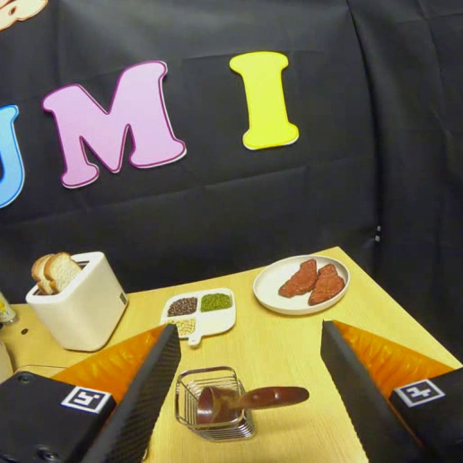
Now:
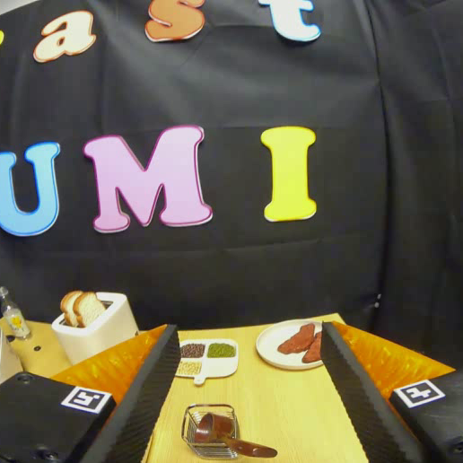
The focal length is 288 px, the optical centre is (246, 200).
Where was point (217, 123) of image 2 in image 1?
[181, 55]
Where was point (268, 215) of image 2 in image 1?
[248, 144]
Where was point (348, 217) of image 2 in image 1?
[334, 140]
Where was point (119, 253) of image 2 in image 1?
[93, 208]
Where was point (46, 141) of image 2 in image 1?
[4, 106]
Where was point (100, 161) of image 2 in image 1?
[61, 113]
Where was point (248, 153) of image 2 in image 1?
[218, 82]
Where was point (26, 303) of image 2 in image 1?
[3, 281]
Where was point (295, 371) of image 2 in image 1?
[301, 316]
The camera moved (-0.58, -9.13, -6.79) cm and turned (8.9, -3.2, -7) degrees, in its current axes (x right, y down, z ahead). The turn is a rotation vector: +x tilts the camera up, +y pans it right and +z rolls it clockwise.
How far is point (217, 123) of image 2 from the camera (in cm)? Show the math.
In image 1: (181, 55)
Lens distortion: too large to triangulate
Depth ≈ 79.9 cm
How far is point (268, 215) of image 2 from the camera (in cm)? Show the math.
In image 1: (248, 144)
Lens distortion: too large to triangulate
Depth ≈ 83.1 cm
